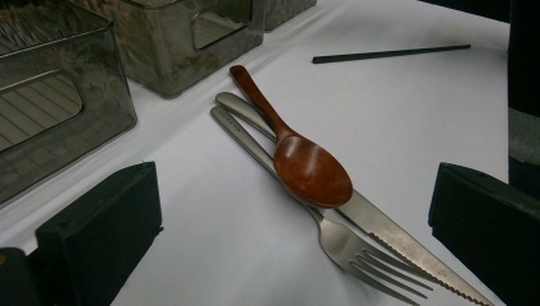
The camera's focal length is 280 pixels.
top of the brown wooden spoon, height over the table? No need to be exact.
2 cm

